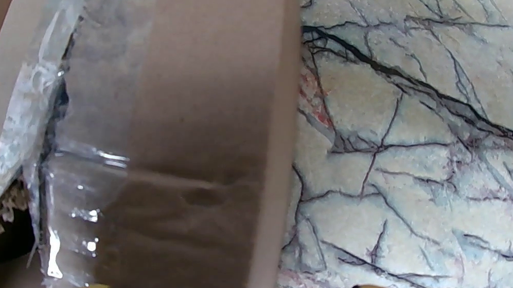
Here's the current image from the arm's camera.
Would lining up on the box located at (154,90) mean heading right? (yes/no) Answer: No.
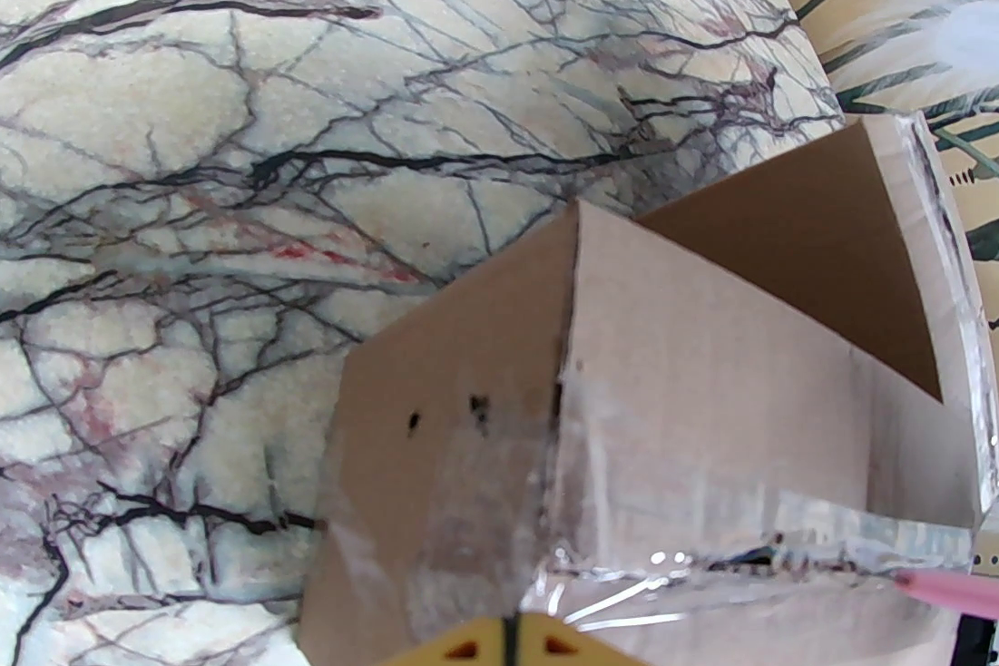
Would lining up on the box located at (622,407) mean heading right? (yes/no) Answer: Yes.
